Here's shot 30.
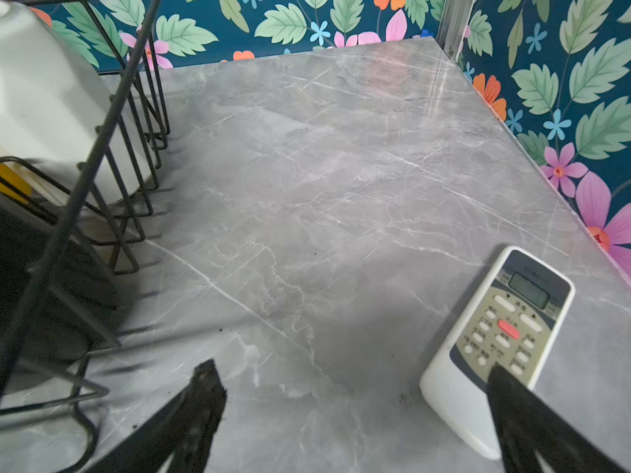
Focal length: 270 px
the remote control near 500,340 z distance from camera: 16.1 centimeters
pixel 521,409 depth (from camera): 6.6 centimeters
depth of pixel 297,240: 23.7 centimeters
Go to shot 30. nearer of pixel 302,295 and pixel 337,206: Pixel 302,295
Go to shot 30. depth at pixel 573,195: 26.6 centimeters
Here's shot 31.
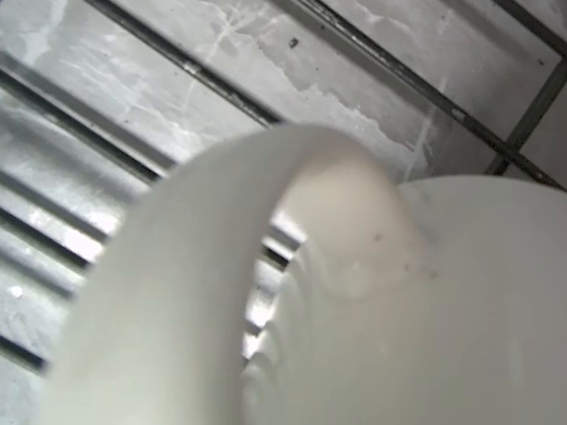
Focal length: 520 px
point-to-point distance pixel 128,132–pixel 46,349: 6.3 centimeters
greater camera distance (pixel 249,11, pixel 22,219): Pixel 22,219
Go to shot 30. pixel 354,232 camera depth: 23.4 centimeters
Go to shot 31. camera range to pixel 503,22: 12.1 centimeters
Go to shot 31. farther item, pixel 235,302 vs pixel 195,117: Pixel 195,117
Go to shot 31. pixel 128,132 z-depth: 15.3 centimeters
